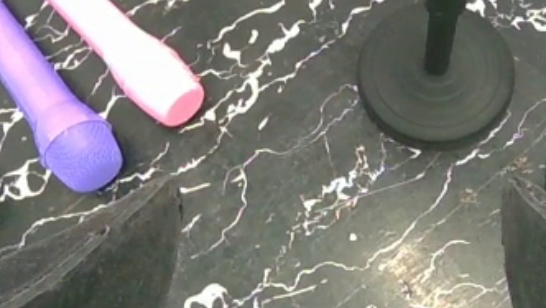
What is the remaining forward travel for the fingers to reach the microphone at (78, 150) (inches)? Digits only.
6.6
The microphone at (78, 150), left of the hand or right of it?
left
